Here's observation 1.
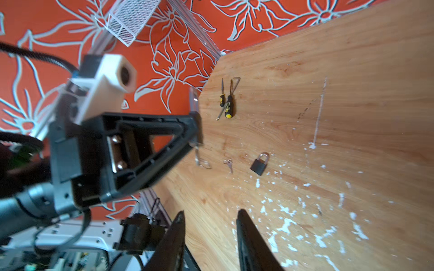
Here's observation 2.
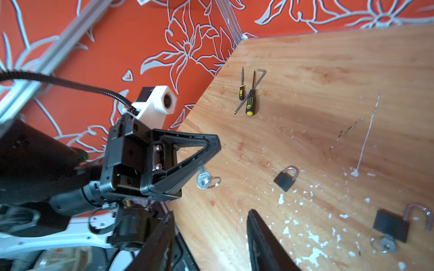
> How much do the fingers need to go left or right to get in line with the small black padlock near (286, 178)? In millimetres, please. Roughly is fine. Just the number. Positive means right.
165
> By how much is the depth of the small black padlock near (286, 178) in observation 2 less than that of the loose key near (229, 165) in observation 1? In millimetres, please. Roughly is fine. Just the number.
115
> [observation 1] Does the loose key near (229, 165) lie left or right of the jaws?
right
